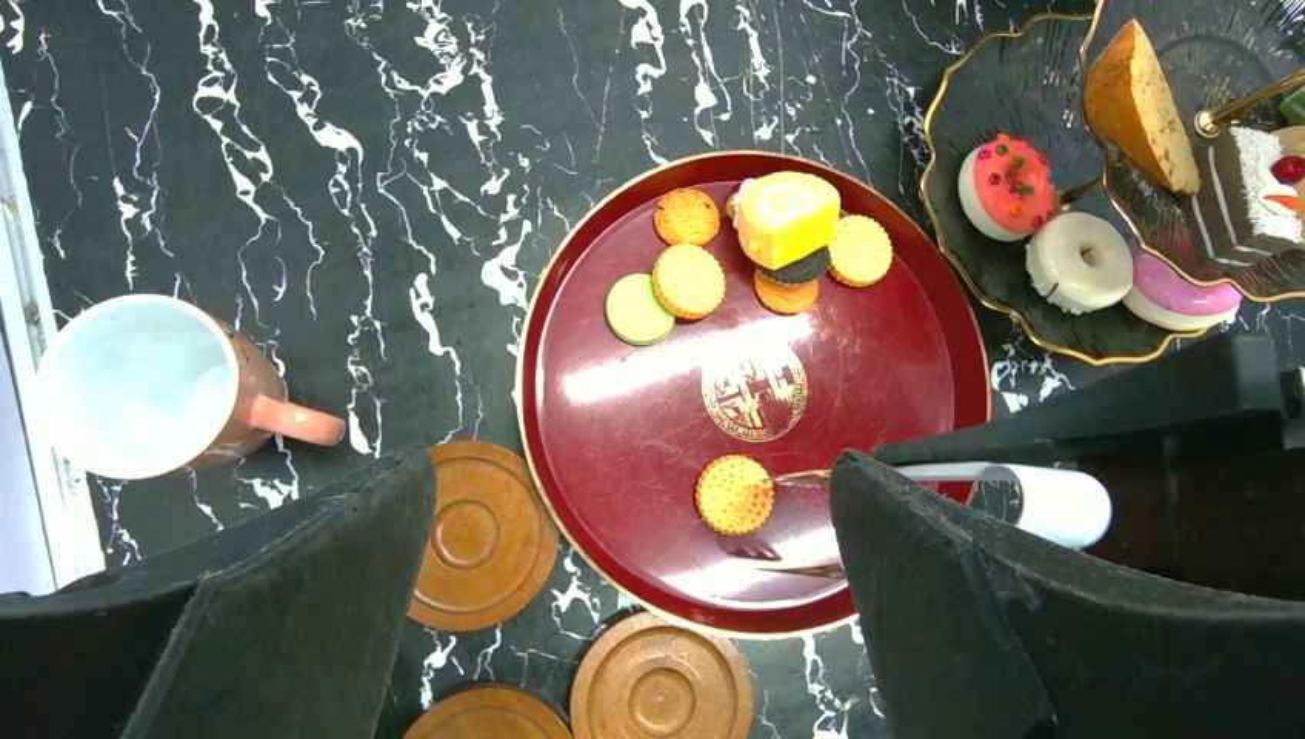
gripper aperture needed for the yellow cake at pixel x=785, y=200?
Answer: 6.3 centimeters
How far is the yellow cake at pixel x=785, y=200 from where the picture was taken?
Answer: 40.2 centimeters
